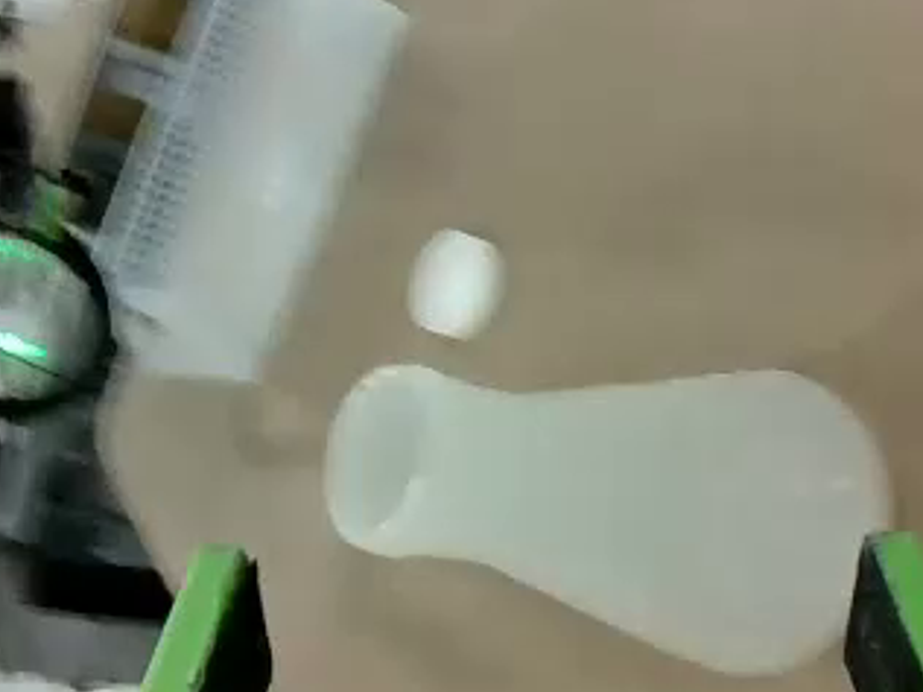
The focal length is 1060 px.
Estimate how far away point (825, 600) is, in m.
0.30
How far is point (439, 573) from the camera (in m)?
0.49
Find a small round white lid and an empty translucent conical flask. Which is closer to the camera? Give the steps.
Small round white lid: at (451, 284), depth ~ 53.0 cm
Empty translucent conical flask: at (617, 483), depth ~ 26.7 cm
Compare the depths: 26.7 < 53.0
Answer: empty translucent conical flask
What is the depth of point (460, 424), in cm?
24.1
